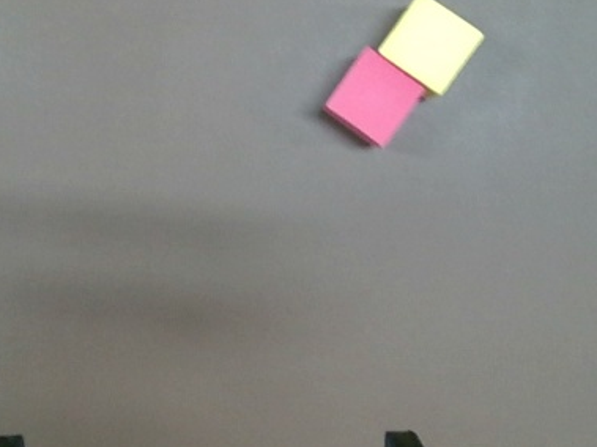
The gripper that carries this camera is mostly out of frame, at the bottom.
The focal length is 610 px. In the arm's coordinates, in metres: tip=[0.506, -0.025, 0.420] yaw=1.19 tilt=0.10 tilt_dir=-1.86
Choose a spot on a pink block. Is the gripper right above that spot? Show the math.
Pink block: pixel (375, 98)
Where the gripper would land: (276, 226)
Gap right in the image ≈ 0.086 m
Gap up in the image ≈ 0.115 m
Image right, in the arm's axes = (cos(yaw), sin(yaw)) = (cos(1.19), sin(1.19)) = (0.372, 0.928)
Image up, in the arm's axes = (-sin(yaw), cos(yaw)) = (-0.928, 0.372)
Move = gap right × image right + gap up × image up = 0.086 × (0.372, 0.928) + 0.115 × (-0.928, 0.372) = (-0.075, 0.123) m
Goal = tip + move = (0.506, -0.025) + (-0.075, 0.123) = (0.431, 0.098) m
Length of the move = √((-0.075)² + 0.123²) = 0.144 m
Lined up (within 0.02 m)? 0.144 ≥ 0.02, so no
